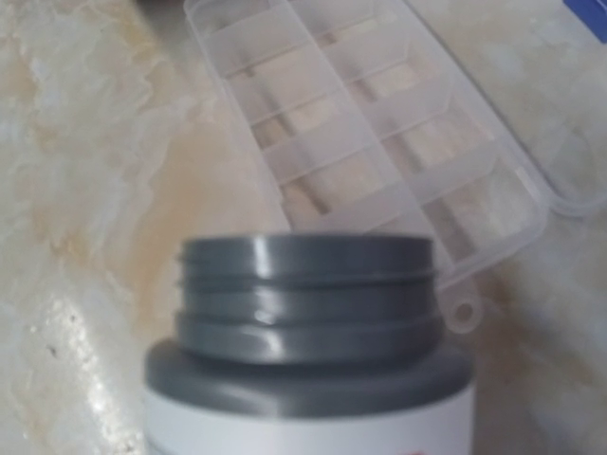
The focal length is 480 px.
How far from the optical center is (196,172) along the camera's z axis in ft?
0.504

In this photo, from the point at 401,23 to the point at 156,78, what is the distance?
0.093 m

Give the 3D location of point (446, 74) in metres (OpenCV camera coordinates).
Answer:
(0.049, -0.051, 0.154)

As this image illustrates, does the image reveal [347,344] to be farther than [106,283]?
No

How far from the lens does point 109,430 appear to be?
0.126 meters

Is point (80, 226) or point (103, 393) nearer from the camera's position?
point (103, 393)

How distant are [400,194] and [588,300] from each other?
0.061 metres

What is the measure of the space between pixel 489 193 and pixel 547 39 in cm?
6.8

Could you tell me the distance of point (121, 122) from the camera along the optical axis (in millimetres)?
167

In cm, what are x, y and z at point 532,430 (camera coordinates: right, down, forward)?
(5.9, 5.1, 11.0)

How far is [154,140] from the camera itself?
0.529 ft

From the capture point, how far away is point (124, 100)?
0.171 meters

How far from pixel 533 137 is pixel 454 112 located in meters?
0.026

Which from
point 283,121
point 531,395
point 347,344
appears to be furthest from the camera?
point 283,121

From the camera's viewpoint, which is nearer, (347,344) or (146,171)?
(347,344)

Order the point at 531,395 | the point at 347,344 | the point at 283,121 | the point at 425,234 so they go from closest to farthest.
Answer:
the point at 347,344 < the point at 531,395 < the point at 425,234 < the point at 283,121

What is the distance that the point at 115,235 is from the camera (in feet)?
0.490

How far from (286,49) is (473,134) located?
72mm

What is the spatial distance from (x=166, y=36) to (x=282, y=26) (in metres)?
0.047

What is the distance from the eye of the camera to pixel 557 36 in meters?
0.154

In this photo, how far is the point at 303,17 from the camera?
0.568ft

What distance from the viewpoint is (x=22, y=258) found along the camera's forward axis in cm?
15.2

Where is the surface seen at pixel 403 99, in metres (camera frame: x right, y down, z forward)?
(0.034, -0.042, 0.152)
